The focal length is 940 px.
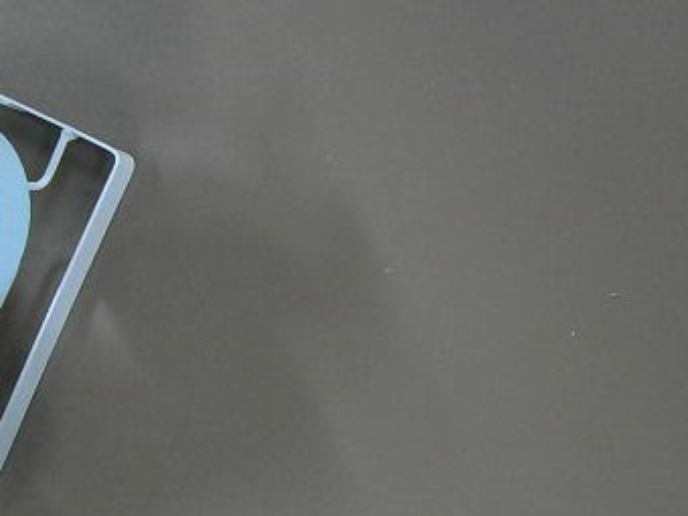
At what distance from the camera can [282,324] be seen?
388 mm

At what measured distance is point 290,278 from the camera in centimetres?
38.8

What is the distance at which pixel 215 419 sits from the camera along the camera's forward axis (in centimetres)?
39.2

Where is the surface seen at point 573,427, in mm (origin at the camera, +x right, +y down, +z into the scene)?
(89, 66, 357)

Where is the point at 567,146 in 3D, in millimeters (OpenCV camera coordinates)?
(88, -44, 365)

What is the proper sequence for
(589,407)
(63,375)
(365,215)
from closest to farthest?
(589,407)
(365,215)
(63,375)

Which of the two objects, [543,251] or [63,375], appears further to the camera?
[63,375]

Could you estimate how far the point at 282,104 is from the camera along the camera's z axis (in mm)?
394

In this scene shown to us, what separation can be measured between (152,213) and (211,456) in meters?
0.103

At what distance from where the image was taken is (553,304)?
0.362 meters

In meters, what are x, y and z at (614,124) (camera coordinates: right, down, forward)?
(0.105, -0.052, 0.361)

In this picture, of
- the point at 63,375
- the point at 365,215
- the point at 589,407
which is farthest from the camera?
the point at 63,375

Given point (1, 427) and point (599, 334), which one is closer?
point (599, 334)

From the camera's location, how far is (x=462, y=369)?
0.369 metres

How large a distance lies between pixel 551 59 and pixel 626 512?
0.180 meters

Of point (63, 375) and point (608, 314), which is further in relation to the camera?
point (63, 375)

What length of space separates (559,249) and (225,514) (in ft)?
0.567

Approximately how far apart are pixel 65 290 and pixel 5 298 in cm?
2.9

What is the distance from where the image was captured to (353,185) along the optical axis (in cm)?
38.4

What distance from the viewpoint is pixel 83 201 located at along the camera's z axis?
412 millimetres

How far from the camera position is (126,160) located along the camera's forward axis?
40.3 centimetres

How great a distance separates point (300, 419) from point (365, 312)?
0.051m

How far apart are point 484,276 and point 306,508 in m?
0.118
